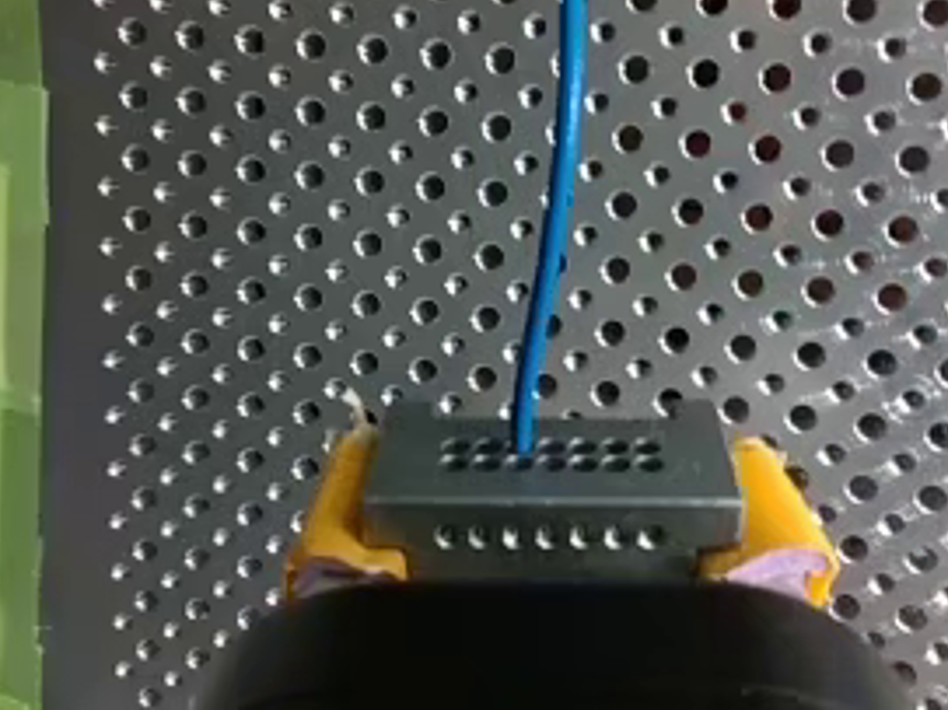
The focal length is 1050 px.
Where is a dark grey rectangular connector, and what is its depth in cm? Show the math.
Location: (606, 508)
Opposite edges: (365, 491), (736, 491)
Apparent span = 736 - 365 = 371 px
True span ~ 4.3 cm
Depth = focal length * true span / apparent span = 1050 * 4.3 / 371 = 12.2 cm
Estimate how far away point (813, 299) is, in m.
0.316
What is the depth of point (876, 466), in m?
0.320
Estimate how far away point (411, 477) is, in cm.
12.5
